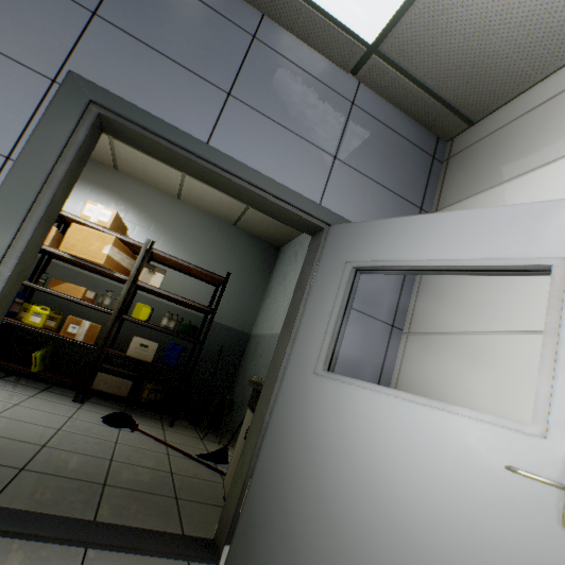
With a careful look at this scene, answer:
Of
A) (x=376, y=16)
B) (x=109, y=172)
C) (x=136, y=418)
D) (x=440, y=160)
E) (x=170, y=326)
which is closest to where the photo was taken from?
(x=376, y=16)

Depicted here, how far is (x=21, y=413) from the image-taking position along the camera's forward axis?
10.3 feet

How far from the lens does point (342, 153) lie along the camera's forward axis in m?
2.48

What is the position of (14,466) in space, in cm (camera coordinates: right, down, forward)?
(-169, 117, 212)

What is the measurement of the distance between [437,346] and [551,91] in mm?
1711

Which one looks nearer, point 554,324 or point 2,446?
point 554,324

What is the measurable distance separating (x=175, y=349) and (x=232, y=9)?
3958mm

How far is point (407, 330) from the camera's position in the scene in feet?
7.91

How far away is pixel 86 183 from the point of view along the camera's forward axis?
5292 millimetres

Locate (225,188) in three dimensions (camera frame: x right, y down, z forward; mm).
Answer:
(-369, -607, 2249)

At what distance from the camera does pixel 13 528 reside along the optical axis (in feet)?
4.94

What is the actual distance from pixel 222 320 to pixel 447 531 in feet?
15.9

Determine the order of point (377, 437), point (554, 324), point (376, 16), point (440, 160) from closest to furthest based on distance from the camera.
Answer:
point (554, 324), point (377, 437), point (376, 16), point (440, 160)

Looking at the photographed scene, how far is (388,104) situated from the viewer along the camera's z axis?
8.92 feet

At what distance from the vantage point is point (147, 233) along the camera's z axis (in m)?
5.50

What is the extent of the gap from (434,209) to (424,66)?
984 millimetres

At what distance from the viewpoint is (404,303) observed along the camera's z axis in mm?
2494

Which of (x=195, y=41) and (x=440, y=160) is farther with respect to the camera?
(x=440, y=160)

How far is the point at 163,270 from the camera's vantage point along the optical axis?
492cm

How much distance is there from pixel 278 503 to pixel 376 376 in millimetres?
1050

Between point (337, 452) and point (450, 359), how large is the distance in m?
0.91

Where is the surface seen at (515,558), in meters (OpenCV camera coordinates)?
(0.74, 0.87, 1.03)
